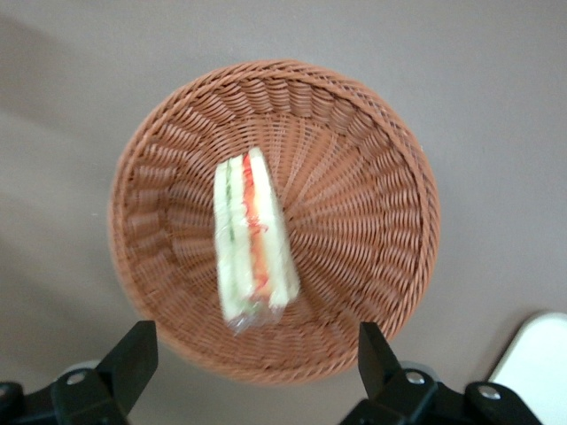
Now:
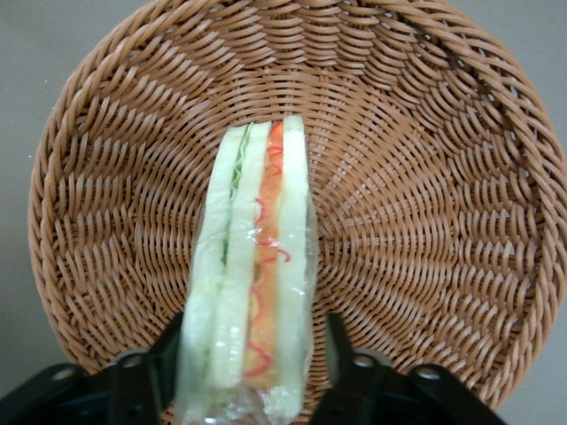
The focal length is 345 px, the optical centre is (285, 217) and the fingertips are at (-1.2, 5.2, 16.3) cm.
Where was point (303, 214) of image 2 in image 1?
[270, 204]
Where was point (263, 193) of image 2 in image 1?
[246, 197]
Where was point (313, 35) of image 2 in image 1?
[253, 98]
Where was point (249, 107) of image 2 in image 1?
[226, 148]
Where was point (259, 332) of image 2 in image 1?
[258, 268]
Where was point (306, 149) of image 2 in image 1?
[266, 166]
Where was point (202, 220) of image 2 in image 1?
[214, 223]
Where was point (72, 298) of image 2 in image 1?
[145, 295]
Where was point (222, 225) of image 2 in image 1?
[226, 221]
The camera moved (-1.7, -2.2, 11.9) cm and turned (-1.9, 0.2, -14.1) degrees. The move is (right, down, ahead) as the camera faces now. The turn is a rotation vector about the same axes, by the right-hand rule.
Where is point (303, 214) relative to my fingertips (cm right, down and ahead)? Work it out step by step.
Same point in image 1: (270, 204)
Lens distortion: small
With the camera's turn undone = (270, 204) rotated by (1.9, -0.2, 14.1) degrees = (274, 189)
Disparity in x = 274 - 303 = -29 px
Pixels from centre = 274 - 285 = -11 px
Depth = (focal length * move right - pixels from centre * move ahead) / disparity = (345 * (-1.7) - (-11) * 11.9) / (-29) = (-586.5 - (-130.9)) / (-29) = -455.6 / (-29) = 15.7 cm
Right of the camera = (x - centre x) * depth / focal length = (303 - 285) * 15.7 / 345 = 0.8 cm
Down from the camera = (y - centre y) * depth / focal length = (214 - 217) * 15.7 / 345 = -0.1 cm
Offset = (right, down, depth) - fingertips = (0.8, -0.1, 15.7) - (-1.2, 5.2, 16.3) = (2.0, -5.3, -0.6) cm
Would the fingertips close on that exact spot? no
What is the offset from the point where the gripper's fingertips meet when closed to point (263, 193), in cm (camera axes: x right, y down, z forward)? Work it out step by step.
Same point in image 1: (246, 197)
Lens distortion: small, but there's too little parallax to triangulate reliably
Depth by eye ~ 15.9 cm
Right of the camera = (x - centre x) * depth / focal length = (263 - 285) * 15.9 / 345 = -1.0 cm
Down from the camera = (y - centre y) * depth / focal length = (193 - 217) * 15.9 / 345 = -1.1 cm
Offset = (right, down, depth) - fingertips = (-1.0, -1.1, 15.9) - (-1.2, 5.2, 16.3) = (0.2, -6.3, -0.4) cm
Would the fingertips close on that exact spot? no
